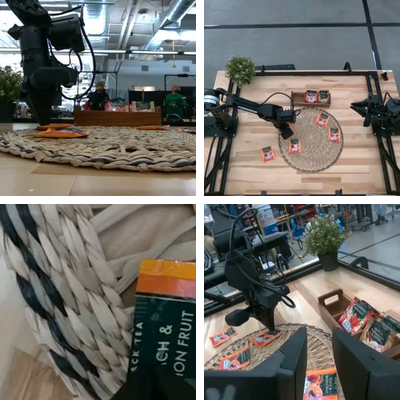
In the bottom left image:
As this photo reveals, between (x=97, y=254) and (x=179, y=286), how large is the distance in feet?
0.09

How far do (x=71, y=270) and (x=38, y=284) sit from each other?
0.038ft

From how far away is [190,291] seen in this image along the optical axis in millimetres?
96

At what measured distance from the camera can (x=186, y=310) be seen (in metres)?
0.10

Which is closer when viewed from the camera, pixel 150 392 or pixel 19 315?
pixel 150 392

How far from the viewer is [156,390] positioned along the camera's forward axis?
84mm

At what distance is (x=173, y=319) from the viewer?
97 mm

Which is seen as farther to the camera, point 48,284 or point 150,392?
point 48,284

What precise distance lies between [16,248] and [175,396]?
67 millimetres

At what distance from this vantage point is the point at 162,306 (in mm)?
97

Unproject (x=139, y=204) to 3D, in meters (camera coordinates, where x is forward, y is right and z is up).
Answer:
(0.101, 0.014, 0.031)

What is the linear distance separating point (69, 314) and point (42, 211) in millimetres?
33

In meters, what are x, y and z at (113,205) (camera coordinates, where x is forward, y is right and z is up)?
(0.101, 0.005, 0.031)

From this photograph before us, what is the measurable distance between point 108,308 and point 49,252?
0.086 ft

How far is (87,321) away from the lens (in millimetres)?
105

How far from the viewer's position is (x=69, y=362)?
0.11m

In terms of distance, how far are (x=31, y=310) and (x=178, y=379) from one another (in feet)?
0.17

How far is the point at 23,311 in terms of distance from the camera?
10.7 cm

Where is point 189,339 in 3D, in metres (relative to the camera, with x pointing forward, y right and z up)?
(0.097, 0.030, -0.012)

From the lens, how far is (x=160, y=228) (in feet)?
0.34
